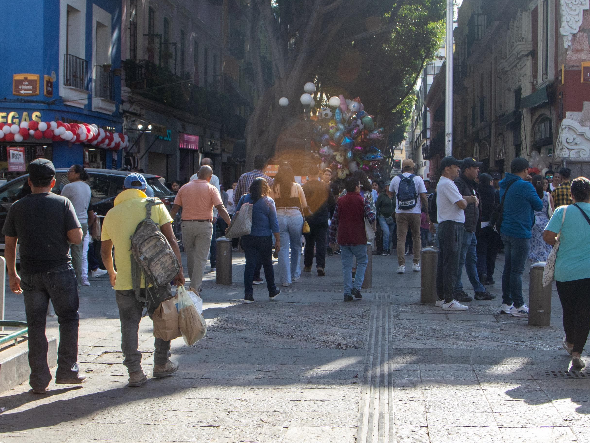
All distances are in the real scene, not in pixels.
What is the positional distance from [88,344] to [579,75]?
616 inches

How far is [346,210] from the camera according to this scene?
1073 cm

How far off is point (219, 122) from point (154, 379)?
30704mm

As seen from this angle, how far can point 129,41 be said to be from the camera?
1048 inches

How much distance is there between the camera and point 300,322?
9247 mm

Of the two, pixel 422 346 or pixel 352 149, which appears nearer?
pixel 422 346

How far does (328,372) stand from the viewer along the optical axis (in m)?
6.88

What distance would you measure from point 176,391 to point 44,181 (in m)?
1.82

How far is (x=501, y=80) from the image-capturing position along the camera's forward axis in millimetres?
30367

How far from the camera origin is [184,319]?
6.22m

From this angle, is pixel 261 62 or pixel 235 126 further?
pixel 235 126

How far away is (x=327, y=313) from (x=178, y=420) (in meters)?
4.58

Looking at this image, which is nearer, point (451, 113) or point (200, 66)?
point (451, 113)

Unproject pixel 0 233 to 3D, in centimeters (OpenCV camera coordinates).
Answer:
(-492, 20, 1412)

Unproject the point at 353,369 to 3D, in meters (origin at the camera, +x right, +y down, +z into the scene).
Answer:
(0.47, 1.20, 6.96)

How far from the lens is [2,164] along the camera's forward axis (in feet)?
70.7

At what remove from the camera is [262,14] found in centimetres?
2341

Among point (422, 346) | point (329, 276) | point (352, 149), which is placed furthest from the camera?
point (352, 149)

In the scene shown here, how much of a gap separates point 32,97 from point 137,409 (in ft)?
56.1

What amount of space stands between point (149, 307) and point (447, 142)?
1972 cm

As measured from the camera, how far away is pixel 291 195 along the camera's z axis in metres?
12.4

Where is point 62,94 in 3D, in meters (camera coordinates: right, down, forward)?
(-6.02, -3.30, 22.02)

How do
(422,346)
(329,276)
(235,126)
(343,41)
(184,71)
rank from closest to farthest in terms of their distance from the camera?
1. (422,346)
2. (329,276)
3. (343,41)
4. (184,71)
5. (235,126)
